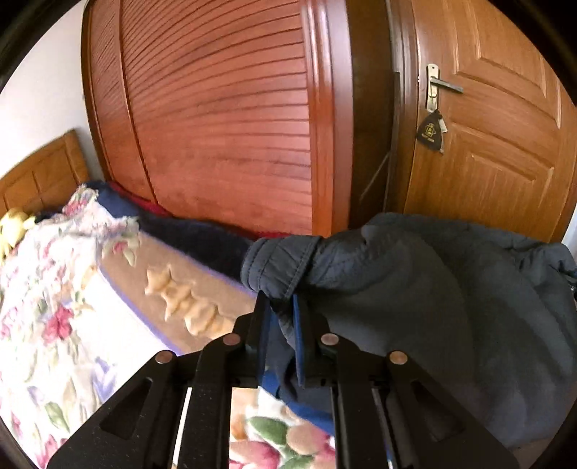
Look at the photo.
| the spot at pixel <249, 422> depth (from camera) | 21 centimeters |
| the spot at pixel <325, 66> camera depth | 23 centimeters |
| camera-to-spot at pixel <192, 244> distance | 45 centimeters |
| greater camera distance (the spot at pixel <310, 243>, the spot at pixel <340, 353>) | The spot at pixel <310, 243> |
| depth to the spot at pixel <279, 145> | 37 centimeters |
| the spot at pixel <185, 298> distance to camera | 35 centimeters |
| Distance (the spot at pixel <192, 244>, the spot at pixel <340, 353>) | 44 centimeters |
